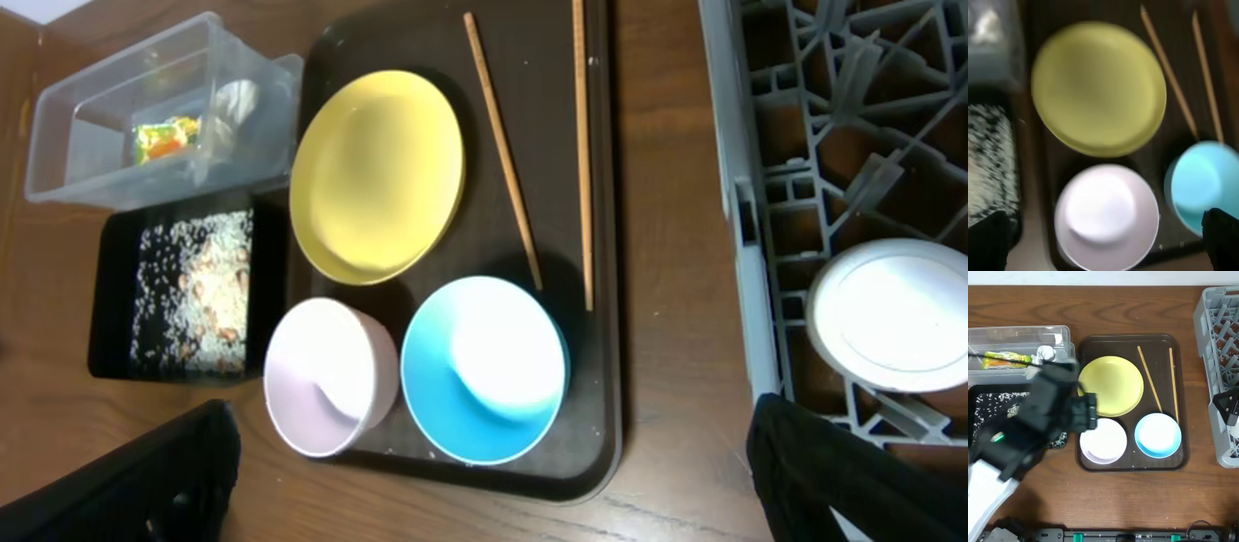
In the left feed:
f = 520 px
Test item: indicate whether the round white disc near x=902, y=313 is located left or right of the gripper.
right
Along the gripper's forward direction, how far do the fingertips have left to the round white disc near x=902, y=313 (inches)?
3.7 inches
